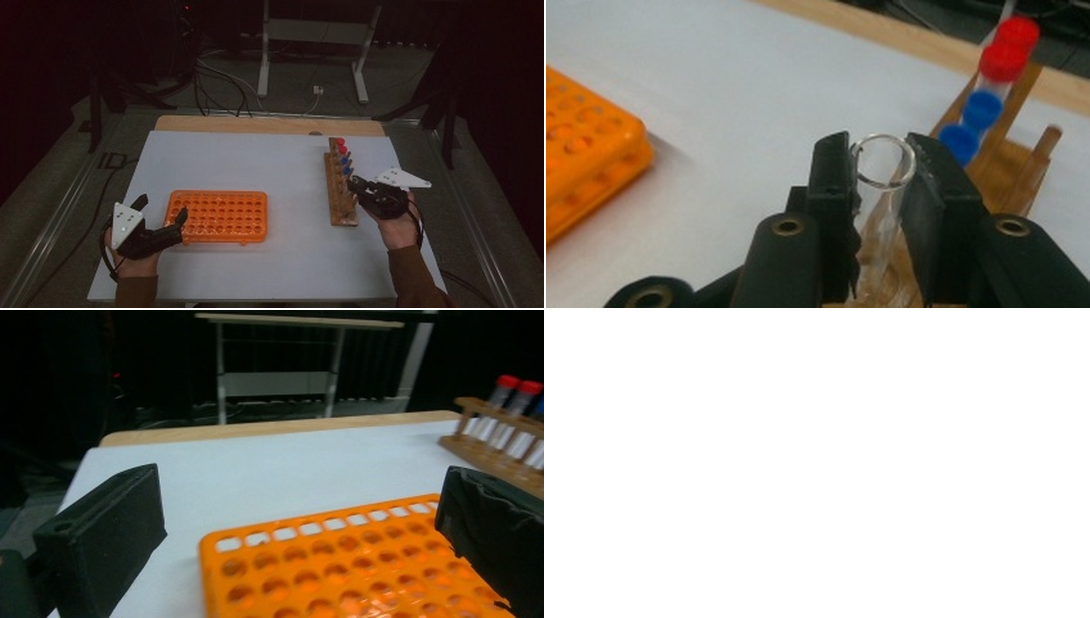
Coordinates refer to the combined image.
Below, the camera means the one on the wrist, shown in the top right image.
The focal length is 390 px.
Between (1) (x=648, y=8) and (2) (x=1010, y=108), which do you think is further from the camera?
(1) (x=648, y=8)

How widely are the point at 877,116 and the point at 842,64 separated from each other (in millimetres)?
88

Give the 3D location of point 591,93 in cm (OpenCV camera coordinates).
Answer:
(-16.9, -4.5, 29.9)

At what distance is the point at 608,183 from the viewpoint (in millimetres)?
275

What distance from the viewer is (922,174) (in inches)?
3.32

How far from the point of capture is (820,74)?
15.50 inches

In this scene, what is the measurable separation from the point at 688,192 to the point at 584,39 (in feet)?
0.901

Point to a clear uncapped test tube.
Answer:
[879,201]

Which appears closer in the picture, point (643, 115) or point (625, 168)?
point (625, 168)

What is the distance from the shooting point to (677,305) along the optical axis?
5.7 cm

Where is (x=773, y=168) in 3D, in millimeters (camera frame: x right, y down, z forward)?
(-34, 12, 308)

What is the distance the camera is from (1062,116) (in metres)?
0.343

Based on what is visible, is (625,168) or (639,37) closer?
(625,168)

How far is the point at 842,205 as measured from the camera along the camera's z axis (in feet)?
0.248

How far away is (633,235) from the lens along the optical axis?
0.887ft

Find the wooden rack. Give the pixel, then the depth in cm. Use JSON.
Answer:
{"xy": [998, 192], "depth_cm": 26.8}

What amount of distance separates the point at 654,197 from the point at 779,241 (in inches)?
9.92

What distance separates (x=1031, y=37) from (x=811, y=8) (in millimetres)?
389

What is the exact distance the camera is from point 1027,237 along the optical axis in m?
0.065
